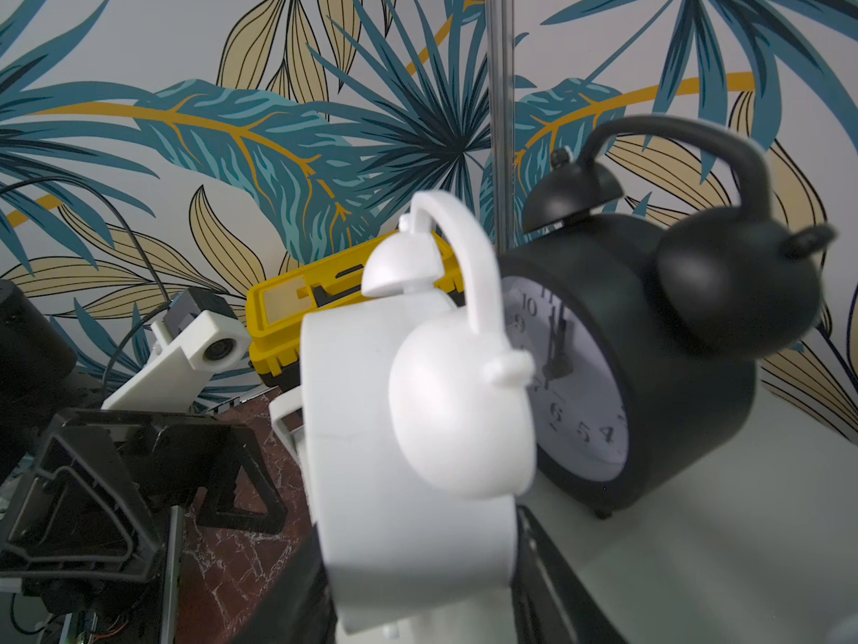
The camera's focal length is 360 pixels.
The gripper should point straight at the white twin-bell clock at pixel (406, 473). How far must it move in each in-plane direction?
Needs 4 millimeters left and 27 millimeters up to point at the white twin-bell clock at pixel (406, 473).
